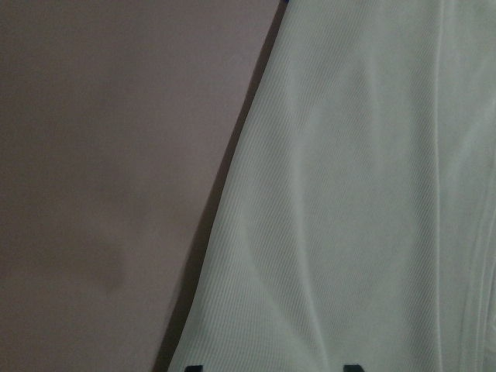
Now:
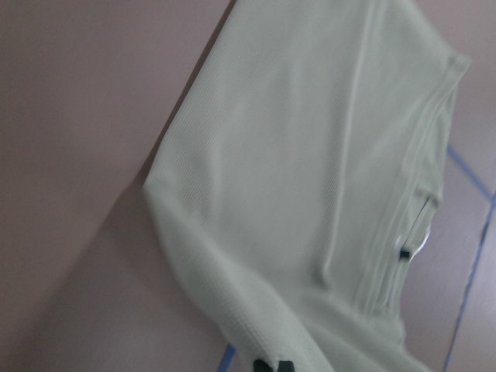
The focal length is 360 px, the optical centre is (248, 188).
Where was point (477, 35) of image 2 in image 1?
out of view
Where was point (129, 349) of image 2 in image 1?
out of view
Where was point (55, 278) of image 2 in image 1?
out of view
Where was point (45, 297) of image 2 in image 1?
out of view
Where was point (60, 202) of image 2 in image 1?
out of view
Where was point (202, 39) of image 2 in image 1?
[215, 159]
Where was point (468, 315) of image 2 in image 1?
out of view
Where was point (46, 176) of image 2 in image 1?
out of view
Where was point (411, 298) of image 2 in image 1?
out of view
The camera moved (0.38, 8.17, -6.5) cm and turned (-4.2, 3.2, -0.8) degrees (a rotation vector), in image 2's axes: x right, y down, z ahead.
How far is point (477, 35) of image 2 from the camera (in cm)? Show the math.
In image 1: out of view, so can't triangulate
Depth by eye ≈ 48.9 cm
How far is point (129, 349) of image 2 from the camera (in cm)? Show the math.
In image 1: out of view, so can't triangulate
Depth by eye ≈ 26.9 cm
